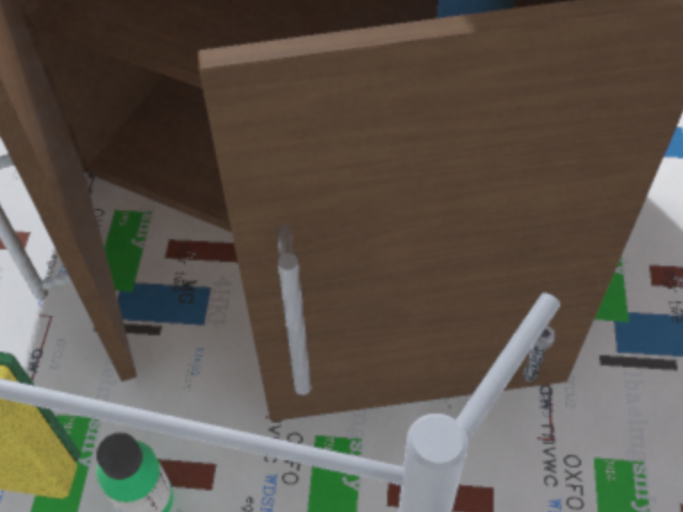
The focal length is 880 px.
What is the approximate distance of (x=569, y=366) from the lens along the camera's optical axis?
0.700 meters

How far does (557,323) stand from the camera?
640 millimetres

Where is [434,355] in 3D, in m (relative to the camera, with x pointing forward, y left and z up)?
(0.653, -0.068, -0.074)

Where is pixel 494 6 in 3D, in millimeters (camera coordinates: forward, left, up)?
(614, -104, 170)

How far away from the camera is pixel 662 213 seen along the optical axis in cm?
82.3

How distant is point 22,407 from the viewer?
1.221ft

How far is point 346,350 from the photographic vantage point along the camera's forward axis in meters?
0.627

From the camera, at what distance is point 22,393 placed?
1.090 feet

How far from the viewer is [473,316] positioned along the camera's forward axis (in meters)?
0.614

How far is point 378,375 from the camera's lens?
0.666 meters

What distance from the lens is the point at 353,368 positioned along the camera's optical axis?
651mm

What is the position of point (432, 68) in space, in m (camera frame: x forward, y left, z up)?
(0.418, -0.042, 0.087)
